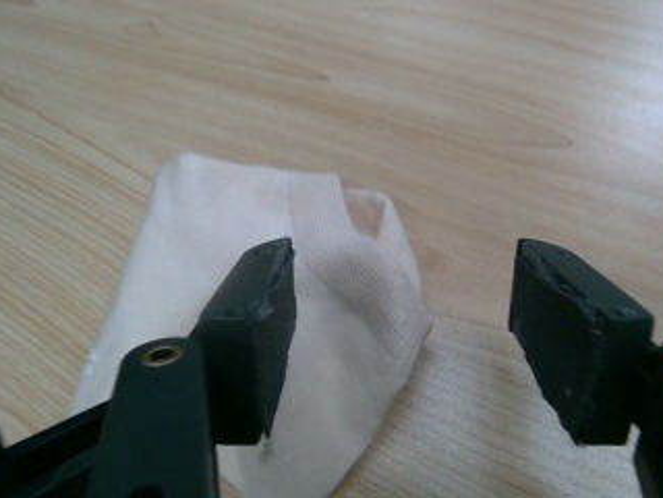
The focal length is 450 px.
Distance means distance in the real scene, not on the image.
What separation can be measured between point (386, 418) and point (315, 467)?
2.2 centimetres

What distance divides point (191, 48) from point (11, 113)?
0.082 metres

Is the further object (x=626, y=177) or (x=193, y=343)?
(x=626, y=177)

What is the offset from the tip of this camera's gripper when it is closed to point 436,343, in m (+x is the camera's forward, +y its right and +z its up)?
(0.014, 0.012, -0.020)

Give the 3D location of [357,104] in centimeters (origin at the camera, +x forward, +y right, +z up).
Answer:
(17.6, 1.0, 5.6)

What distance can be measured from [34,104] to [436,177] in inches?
7.04

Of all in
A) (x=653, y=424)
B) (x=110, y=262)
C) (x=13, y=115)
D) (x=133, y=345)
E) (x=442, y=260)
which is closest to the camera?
(x=653, y=424)

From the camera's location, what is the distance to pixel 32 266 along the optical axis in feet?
0.536

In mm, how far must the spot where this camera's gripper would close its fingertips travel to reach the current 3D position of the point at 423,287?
25

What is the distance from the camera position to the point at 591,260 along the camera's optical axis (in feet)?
0.421

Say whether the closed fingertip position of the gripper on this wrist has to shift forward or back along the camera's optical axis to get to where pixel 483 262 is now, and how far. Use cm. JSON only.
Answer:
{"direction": "forward", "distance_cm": 2.3}

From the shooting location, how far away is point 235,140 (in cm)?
17.7

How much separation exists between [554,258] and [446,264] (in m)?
0.053

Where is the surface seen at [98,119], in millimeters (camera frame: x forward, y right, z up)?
(196, -97, 54)

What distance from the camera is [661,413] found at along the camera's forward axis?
0.061 metres

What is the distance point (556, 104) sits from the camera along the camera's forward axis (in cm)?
15.9

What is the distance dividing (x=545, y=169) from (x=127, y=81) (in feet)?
0.585

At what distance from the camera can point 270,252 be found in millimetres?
91

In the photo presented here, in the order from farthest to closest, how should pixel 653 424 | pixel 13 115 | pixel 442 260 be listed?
pixel 13 115
pixel 442 260
pixel 653 424

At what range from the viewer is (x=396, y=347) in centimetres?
10.6

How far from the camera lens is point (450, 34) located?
18.7cm

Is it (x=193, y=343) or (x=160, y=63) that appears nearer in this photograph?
(x=193, y=343)

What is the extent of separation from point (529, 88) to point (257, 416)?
15.4cm

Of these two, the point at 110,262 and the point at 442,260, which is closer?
the point at 442,260

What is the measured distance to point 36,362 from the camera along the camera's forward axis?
14.5 centimetres

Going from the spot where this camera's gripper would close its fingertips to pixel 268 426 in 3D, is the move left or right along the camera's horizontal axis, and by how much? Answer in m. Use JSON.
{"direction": "left", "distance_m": 0.028}

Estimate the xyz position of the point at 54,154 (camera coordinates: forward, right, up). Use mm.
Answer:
(189, -110, 38)
